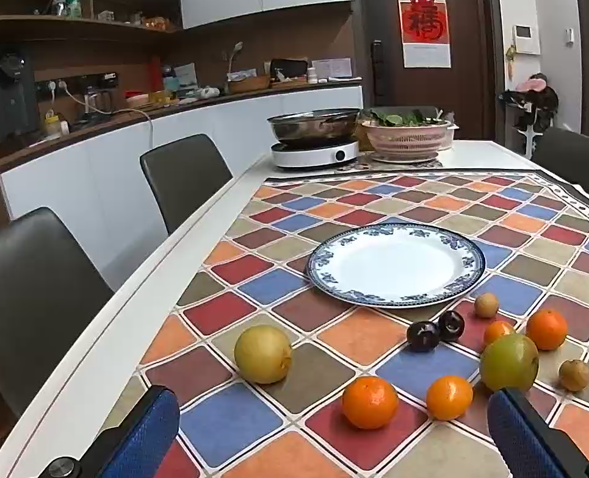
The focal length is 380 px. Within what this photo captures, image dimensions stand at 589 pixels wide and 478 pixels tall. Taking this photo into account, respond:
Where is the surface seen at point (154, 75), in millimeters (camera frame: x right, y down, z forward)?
(-941, -1094, 2207)

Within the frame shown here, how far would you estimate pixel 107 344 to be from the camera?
384mm

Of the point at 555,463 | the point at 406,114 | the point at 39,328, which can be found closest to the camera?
the point at 555,463

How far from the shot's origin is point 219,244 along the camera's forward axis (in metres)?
0.60

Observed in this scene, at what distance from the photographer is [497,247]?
462 mm

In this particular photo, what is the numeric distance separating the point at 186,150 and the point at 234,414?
0.97 metres

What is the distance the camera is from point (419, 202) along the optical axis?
26.26 inches

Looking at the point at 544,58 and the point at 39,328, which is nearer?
the point at 39,328

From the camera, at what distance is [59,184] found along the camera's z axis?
958mm

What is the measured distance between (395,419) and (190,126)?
6.090 ft

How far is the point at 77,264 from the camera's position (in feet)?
2.64

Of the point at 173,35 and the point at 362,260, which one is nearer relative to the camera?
the point at 362,260

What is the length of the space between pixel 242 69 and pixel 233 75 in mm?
69

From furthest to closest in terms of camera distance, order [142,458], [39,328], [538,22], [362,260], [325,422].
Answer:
[538,22]
[39,328]
[362,260]
[325,422]
[142,458]

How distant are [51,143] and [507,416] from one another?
3.925 feet

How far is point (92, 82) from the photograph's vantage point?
155.2cm

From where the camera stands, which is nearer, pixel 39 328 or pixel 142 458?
pixel 142 458

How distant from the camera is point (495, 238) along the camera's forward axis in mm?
493

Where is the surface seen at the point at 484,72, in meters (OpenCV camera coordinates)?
(1.275, -1.211, 2.200)

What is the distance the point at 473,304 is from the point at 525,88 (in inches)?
87.48

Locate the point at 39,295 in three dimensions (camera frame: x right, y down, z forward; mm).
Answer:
(-571, 104, 688)

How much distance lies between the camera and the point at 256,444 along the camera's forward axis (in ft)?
0.79

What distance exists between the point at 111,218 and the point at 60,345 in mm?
607
